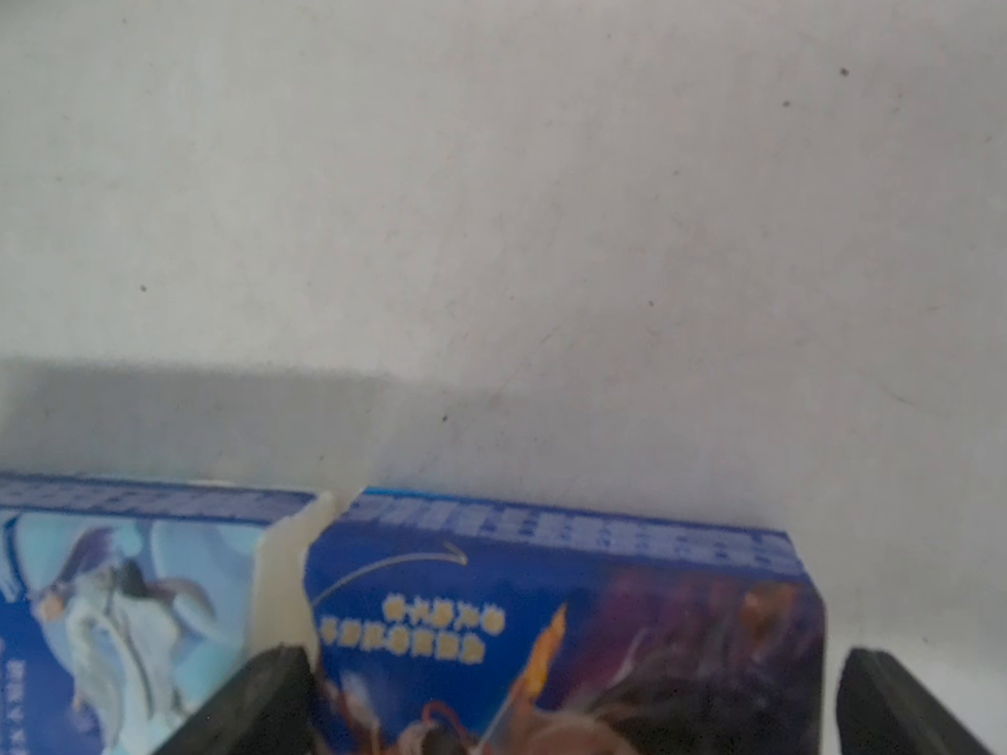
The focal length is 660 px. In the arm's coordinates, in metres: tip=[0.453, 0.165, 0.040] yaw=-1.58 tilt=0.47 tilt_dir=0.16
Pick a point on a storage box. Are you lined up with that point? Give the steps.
Storage box: pixel (570, 676)
Where the gripper would land: (580, 687)
Offset right in the image ≈ -0.001 m
Offset up in the image ≈ 0.005 m
Image right, in the arm's axes = (cos(yaw), sin(yaw)) = (cos(-1.58), sin(-1.58)) = (-0.009, -1.000)
Image up, in the arm's axes = (-sin(yaw), cos(yaw)) = (1.000, -0.009)
Move = offset right × image right + offset up × image up = -0.001 × (-0.009, -1.000) + 0.005 × (1.000, -0.009) = (0.005, 0.001) m
Target = tip + move = (0.453, 0.165) + (0.005, 0.001) = (0.458, 0.166) m
Length of the move = √(0.005² + 0.001²) = 0.005 m
Lined up (within 0.02 m)? 0.005 < 0.02, so yes
